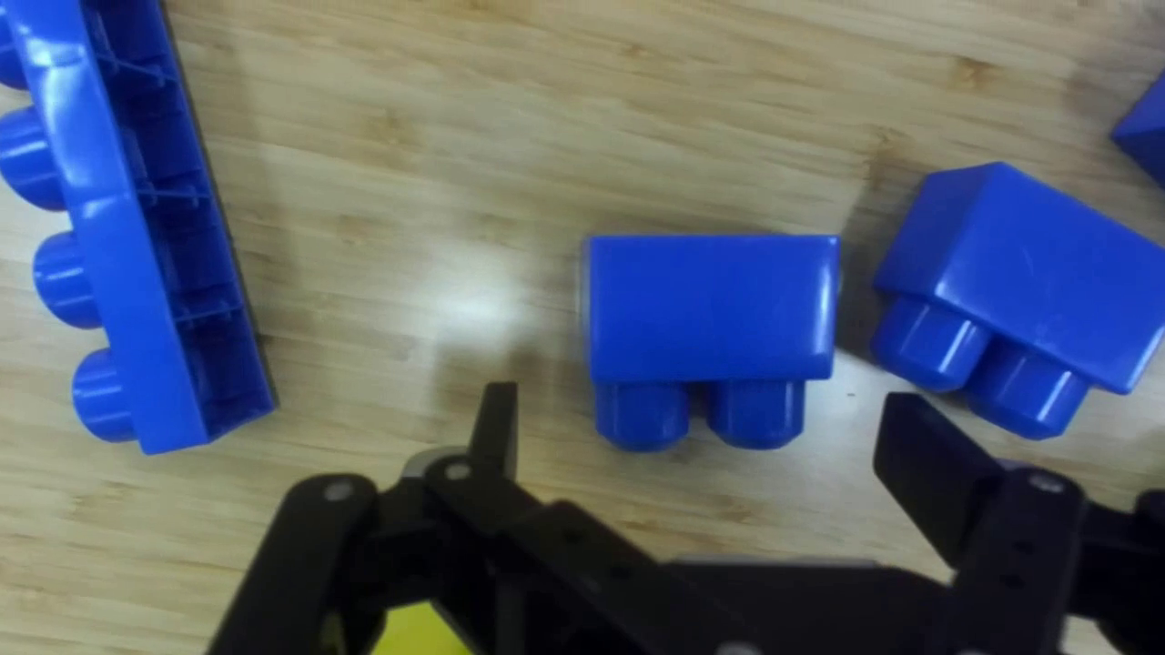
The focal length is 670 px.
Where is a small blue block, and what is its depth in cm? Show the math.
Position in the image: (712, 313)
Endpoints: (586, 344), (833, 342)
Apparent size = √((833 - 586)² + (344 - 342)²) = 247 px
True size ≈ 6.0 cm
Depth = focal length × true size / apparent size = 670 × 6.0 / 247 = 16.3 cm
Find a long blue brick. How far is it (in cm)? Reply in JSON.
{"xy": [127, 227], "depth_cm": 16.2}
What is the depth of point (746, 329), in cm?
16.3
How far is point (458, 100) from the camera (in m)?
0.189
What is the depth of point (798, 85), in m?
0.193
